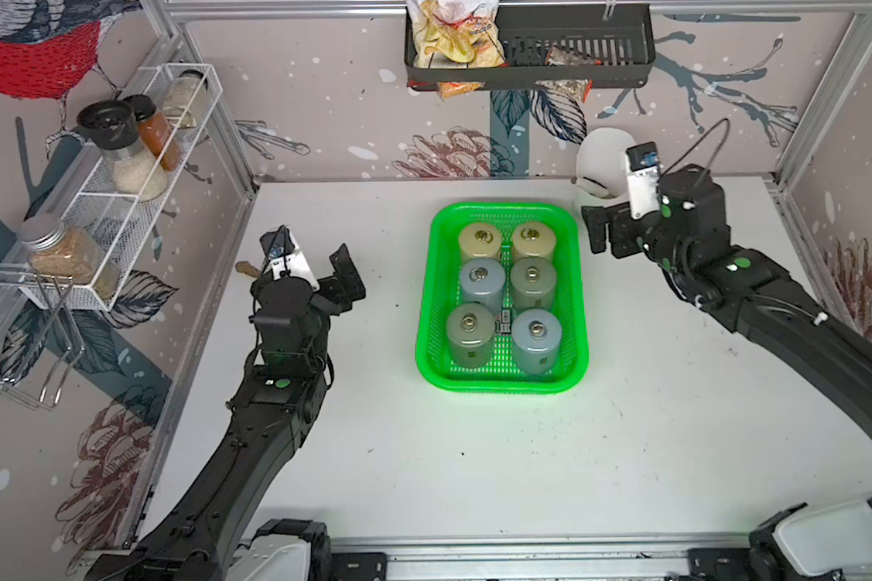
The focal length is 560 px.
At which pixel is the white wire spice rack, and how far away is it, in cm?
(138, 145), 73.4 cm
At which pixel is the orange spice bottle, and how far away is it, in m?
(154, 128), 0.765 m
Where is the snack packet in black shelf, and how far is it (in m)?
(557, 54), 0.935 m
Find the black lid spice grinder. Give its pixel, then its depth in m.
(132, 170), 0.747 m
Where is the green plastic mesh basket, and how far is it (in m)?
(439, 297), 1.039 m
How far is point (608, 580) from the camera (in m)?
0.755
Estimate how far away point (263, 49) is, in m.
1.031
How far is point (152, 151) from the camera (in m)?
0.763
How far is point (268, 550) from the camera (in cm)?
60.3
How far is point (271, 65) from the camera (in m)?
1.074
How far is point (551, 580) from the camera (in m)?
0.756
